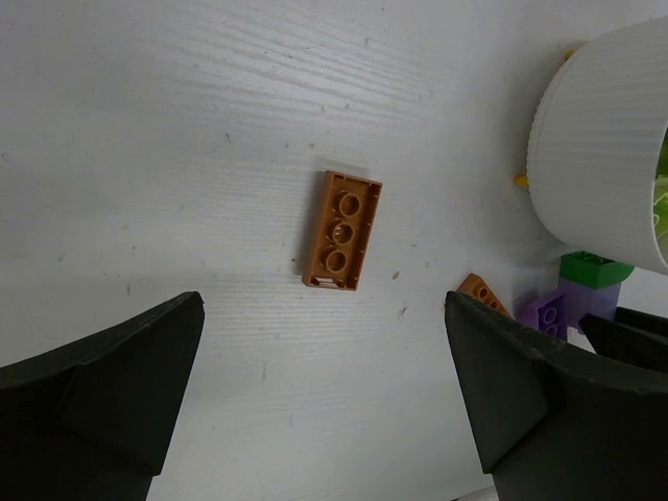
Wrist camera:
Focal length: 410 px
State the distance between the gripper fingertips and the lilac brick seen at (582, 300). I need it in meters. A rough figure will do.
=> 0.25
